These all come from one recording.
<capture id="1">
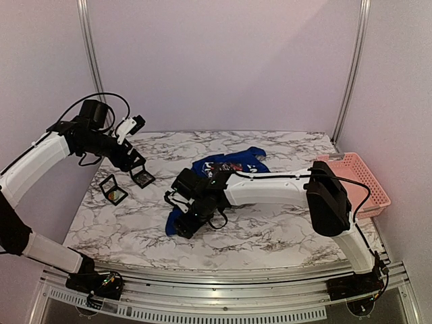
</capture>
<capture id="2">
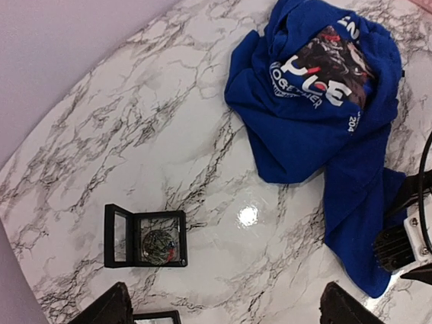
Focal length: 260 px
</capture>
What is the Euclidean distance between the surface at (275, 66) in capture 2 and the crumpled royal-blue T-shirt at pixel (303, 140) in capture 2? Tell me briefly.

9.7 centimetres

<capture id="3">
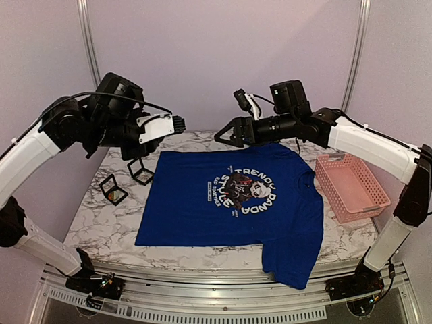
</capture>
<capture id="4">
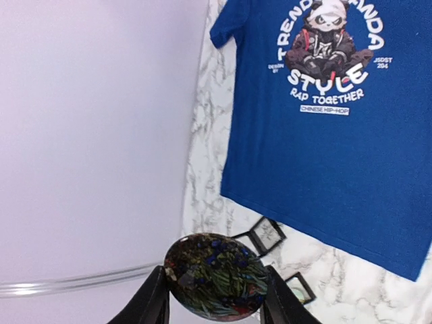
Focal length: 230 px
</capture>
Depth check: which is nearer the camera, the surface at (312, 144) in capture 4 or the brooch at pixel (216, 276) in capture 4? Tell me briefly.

The brooch at pixel (216, 276) in capture 4 is closer.

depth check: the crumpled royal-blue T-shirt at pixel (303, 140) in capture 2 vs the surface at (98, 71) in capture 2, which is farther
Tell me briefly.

The surface at (98, 71) in capture 2 is farther.

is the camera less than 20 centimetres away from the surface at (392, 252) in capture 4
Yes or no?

No.

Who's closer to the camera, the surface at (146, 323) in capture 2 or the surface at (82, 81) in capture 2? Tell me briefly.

It's the surface at (146, 323) in capture 2.

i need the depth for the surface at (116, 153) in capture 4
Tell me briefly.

Estimated at 56.6 centimetres.

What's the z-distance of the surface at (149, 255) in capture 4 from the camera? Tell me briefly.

The camera is 68.9 centimetres from the surface at (149, 255) in capture 4.

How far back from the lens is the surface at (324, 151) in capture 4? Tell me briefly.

It's about 36.5 centimetres away.

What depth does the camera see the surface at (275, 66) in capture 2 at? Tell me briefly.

I'd say 30.2 centimetres.

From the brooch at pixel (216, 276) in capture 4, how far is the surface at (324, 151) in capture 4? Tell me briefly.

I get 34.7 centimetres.

